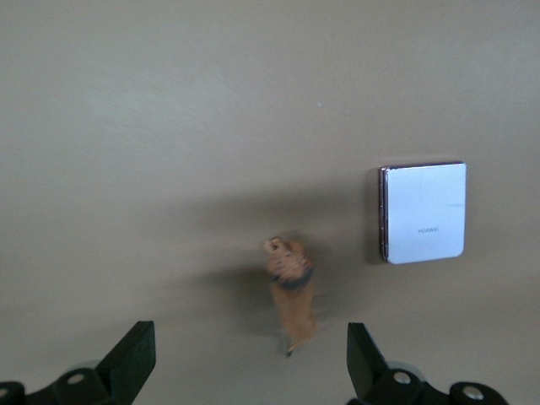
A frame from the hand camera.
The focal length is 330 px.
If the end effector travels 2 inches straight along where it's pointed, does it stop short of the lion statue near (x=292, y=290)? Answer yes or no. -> yes
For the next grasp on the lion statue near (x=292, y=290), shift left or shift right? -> right
